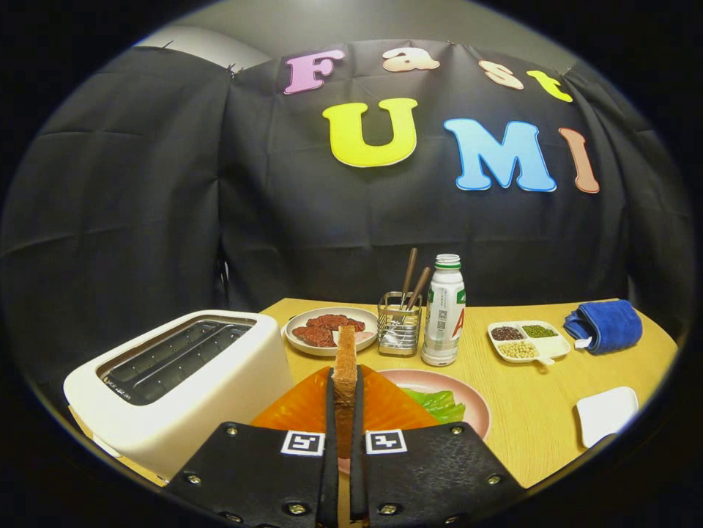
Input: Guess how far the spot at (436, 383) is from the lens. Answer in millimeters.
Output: 273mm.
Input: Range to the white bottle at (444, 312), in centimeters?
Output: 33.0cm.
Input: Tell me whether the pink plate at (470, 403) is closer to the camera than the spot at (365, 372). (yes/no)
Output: No.
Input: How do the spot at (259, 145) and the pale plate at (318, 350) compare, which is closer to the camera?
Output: The pale plate at (318, 350).
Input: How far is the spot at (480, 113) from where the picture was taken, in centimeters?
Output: 55.6cm.
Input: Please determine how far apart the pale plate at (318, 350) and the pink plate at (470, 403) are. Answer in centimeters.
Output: 27.1cm.
